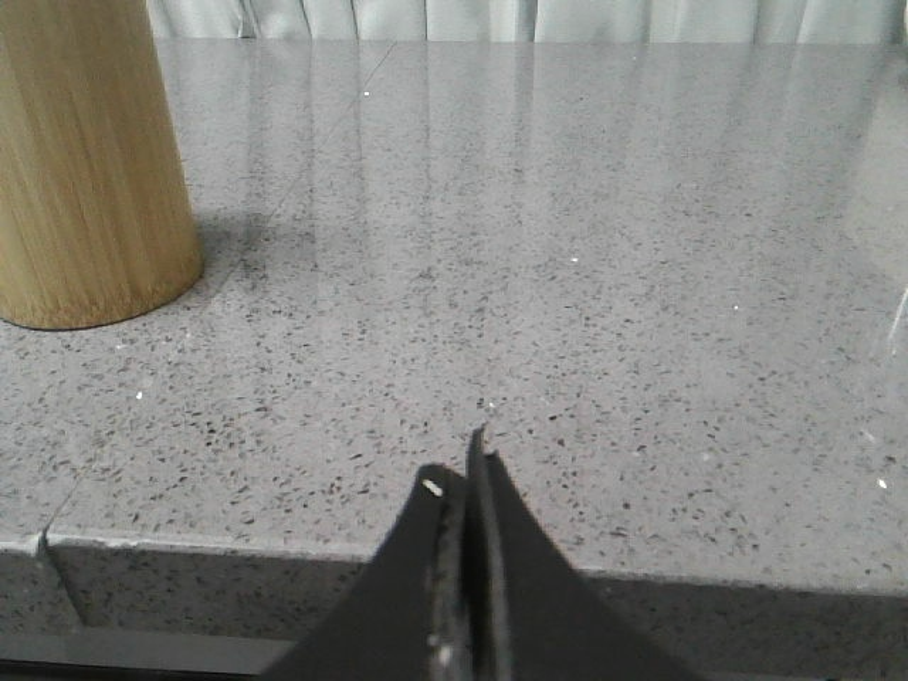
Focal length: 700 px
[request] Q: in the gripper frame, how should the end effector translate to align with the bamboo cylinder (centimeters)?
[reply] left by 12.9 cm; up by 1.1 cm
